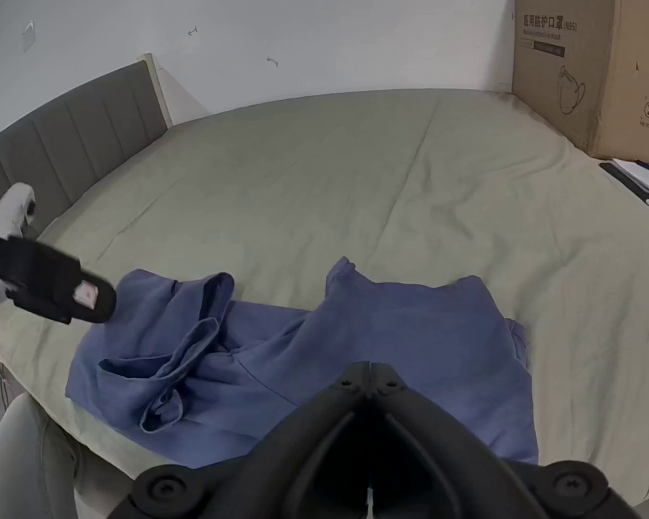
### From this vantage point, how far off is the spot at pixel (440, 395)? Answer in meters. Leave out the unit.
0.166

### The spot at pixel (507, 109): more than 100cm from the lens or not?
no

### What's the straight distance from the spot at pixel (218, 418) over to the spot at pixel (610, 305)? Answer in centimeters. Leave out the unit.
37.7

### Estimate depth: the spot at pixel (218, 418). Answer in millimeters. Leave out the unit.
189

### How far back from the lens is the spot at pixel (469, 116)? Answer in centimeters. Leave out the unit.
63.5

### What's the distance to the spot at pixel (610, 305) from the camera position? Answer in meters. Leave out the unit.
0.203

